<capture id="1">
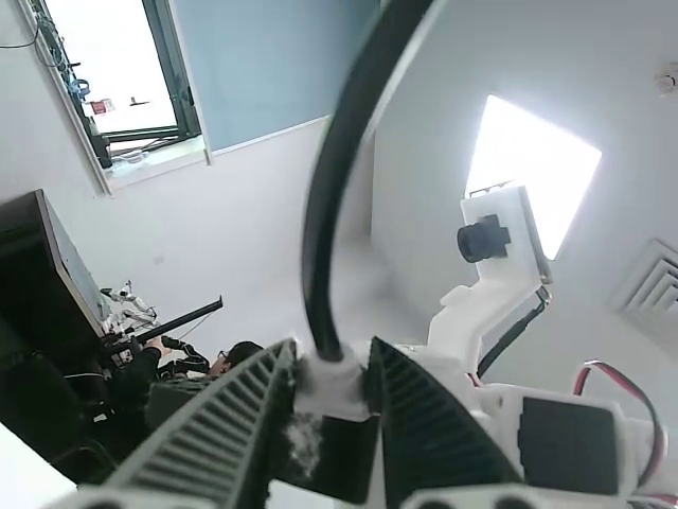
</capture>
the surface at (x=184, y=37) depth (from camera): 179.5 cm.
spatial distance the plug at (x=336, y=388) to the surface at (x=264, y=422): 2.7 cm.
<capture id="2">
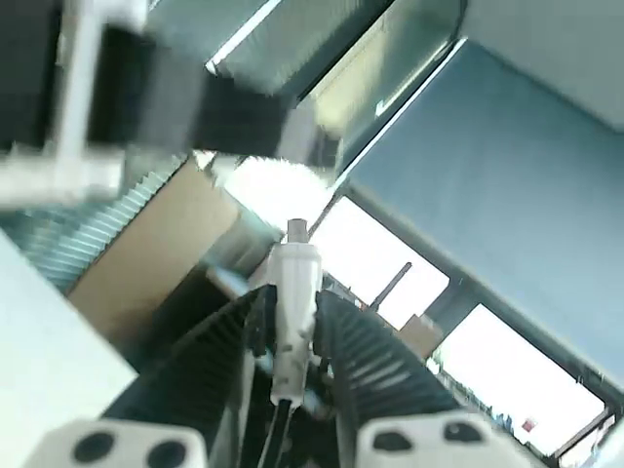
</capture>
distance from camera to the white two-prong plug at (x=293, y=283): 12.3 cm.
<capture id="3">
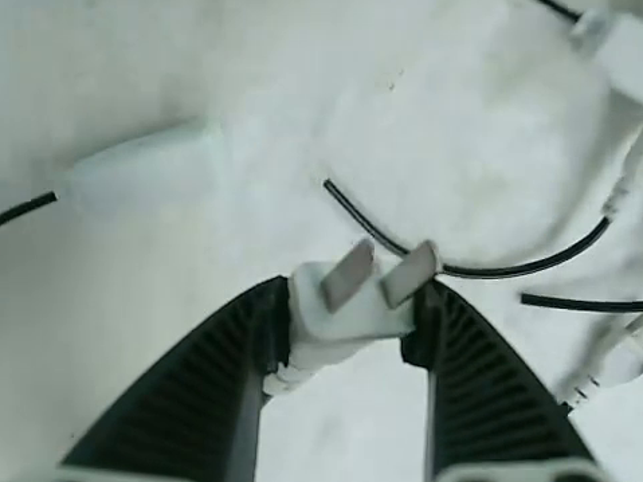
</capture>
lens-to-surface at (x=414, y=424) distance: 25.7 cm.
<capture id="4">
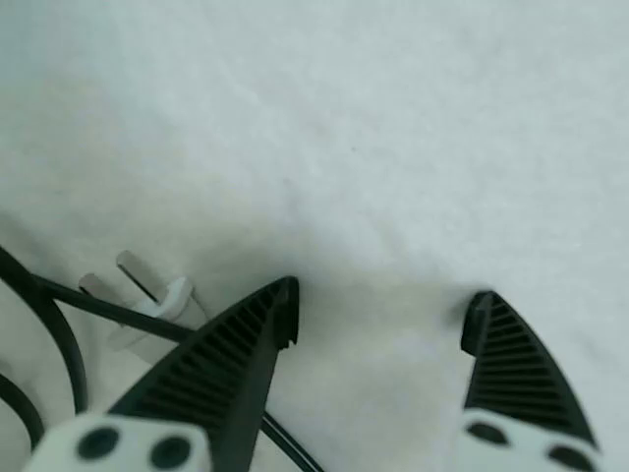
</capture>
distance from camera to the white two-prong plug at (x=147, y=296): 15.1 cm.
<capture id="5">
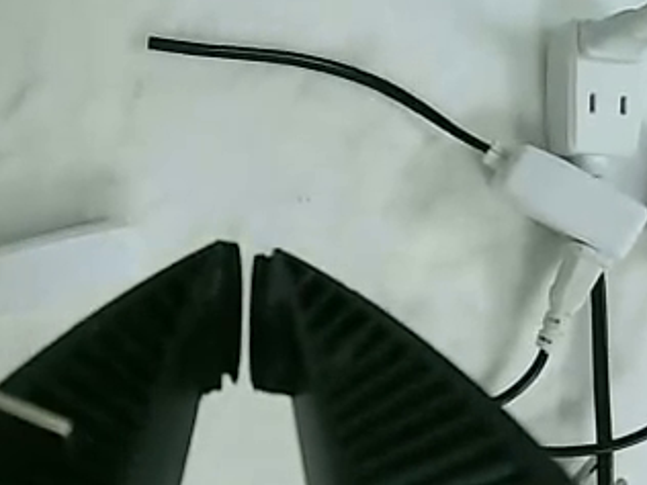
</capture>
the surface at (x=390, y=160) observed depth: 34.2 cm.
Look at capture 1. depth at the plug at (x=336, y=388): 11.8 cm.
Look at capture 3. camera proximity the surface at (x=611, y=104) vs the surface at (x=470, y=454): The surface at (x=470, y=454).
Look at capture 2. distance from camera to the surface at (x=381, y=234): 229.7 cm.
